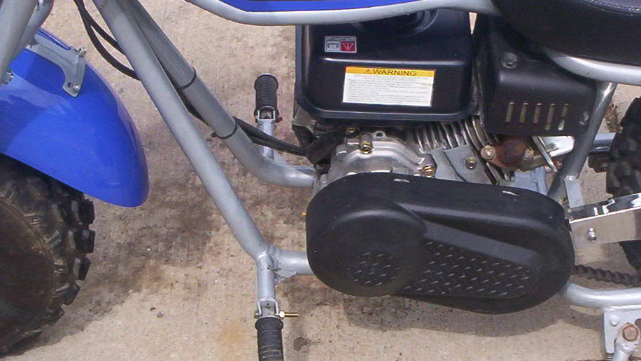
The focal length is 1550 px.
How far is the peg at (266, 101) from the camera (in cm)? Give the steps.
Edge pixels: (266, 73), (266, 119)
Physical size ≈ 6.9 cm
Size in pixels = 119 - 73 = 46 px
Depth = focal length × physical size / size in pixels = 1550 × 6.9 / 46 = 232.5 cm
